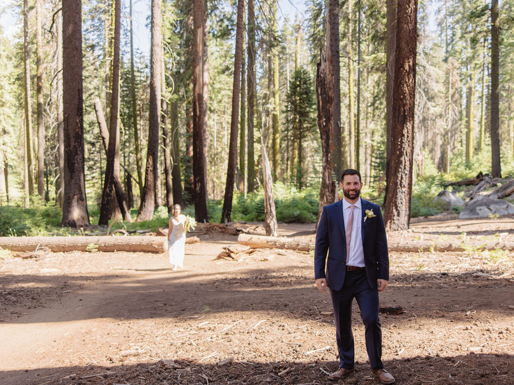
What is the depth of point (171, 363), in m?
4.910
